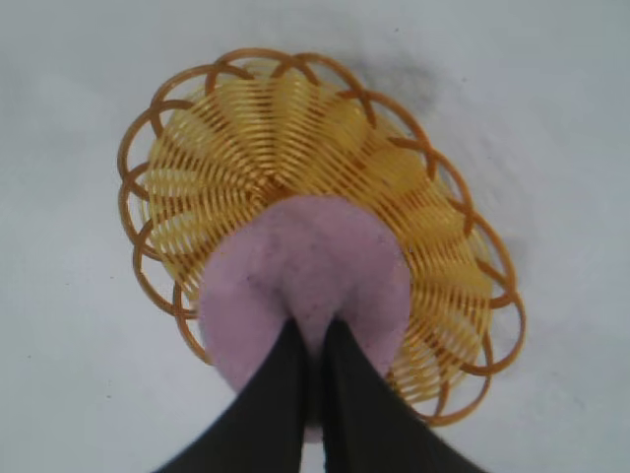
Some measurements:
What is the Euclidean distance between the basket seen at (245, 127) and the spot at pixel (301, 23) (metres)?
0.051 metres

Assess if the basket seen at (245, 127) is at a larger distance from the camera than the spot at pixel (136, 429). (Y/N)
N

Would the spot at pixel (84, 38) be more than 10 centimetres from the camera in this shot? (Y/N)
Y

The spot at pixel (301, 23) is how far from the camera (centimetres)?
21.0 centimetres

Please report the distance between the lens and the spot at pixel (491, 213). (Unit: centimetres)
22.2 centimetres

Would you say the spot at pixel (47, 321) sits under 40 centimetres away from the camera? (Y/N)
Y

